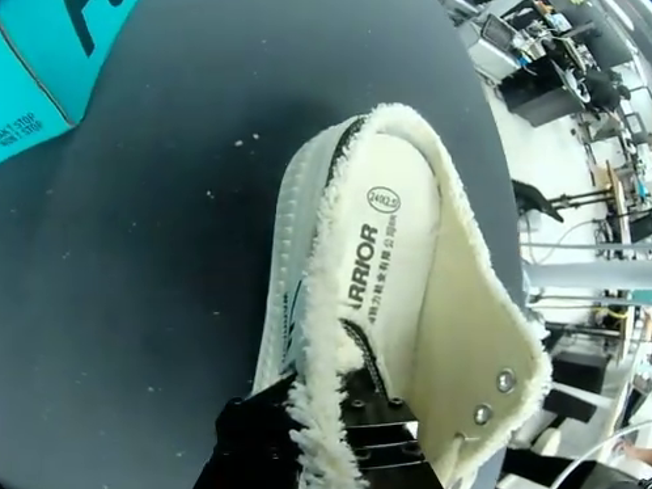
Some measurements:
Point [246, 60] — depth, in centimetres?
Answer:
I'd estimate 16.9 centimetres.
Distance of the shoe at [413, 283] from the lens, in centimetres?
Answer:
Roughly 12.3 centimetres from the viewpoint.
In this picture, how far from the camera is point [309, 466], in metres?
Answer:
The depth is 0.056 metres.
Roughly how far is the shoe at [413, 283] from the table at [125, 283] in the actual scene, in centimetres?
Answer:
Estimated: 15.2 centimetres.
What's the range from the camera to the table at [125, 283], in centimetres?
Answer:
12.4 centimetres.
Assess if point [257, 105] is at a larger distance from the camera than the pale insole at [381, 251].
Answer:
Yep.
